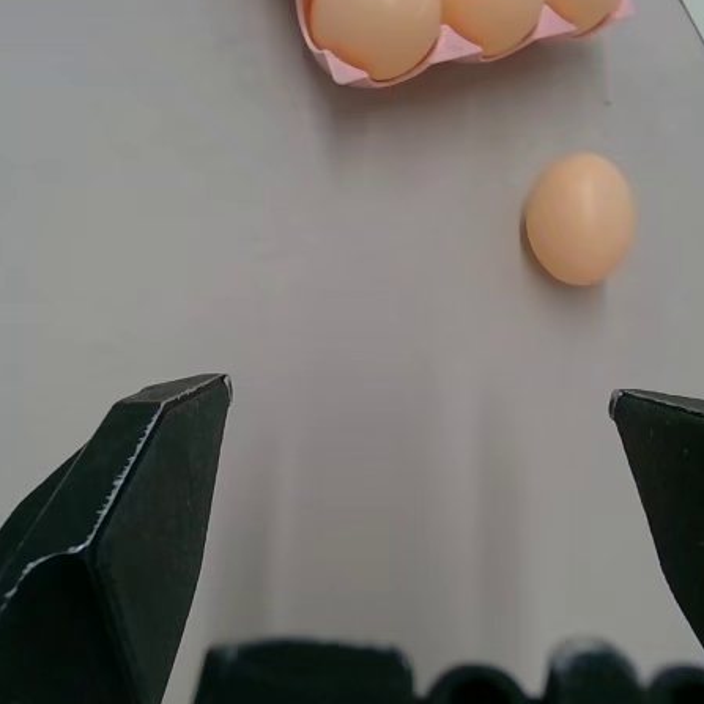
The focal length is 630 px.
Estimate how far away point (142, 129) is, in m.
0.202
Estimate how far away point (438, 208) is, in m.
0.229
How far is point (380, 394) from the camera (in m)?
0.206
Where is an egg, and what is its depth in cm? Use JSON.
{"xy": [580, 207], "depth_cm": 21.7}
